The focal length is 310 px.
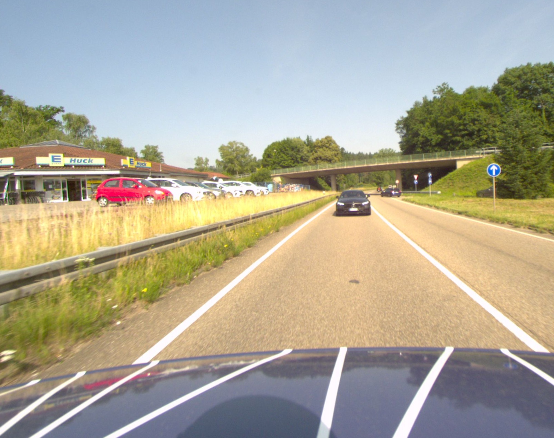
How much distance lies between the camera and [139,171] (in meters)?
38.4

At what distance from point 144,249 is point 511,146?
26.0 m

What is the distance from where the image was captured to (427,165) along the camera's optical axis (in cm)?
5247

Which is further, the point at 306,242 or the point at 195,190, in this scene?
the point at 195,190

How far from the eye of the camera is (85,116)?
2964 inches

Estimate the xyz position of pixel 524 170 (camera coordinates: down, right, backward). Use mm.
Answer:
(-3760, 19639, -21118)

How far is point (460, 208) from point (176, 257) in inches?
642

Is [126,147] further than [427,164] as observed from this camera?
Yes

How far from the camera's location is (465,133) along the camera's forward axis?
177ft

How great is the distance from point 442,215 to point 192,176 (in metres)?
45.2

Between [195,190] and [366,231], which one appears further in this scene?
[195,190]

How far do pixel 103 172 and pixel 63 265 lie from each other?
1276 inches

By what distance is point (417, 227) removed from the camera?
11.7 m

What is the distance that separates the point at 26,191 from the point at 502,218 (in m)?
39.5

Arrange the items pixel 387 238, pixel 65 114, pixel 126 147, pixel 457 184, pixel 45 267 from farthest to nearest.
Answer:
pixel 126 147 > pixel 65 114 > pixel 457 184 > pixel 387 238 > pixel 45 267

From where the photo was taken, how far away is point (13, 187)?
115 feet

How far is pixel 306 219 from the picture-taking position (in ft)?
55.3

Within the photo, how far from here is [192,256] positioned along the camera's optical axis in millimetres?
6945

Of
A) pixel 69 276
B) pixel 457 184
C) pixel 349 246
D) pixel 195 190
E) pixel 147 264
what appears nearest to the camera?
pixel 69 276

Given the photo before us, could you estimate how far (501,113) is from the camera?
49.7m

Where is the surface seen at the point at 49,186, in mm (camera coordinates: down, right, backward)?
(-3600, -22580, -38118)

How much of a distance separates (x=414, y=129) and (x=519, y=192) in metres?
52.3

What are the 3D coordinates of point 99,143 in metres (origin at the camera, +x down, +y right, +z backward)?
(-17.19, -37.90, -78.86)
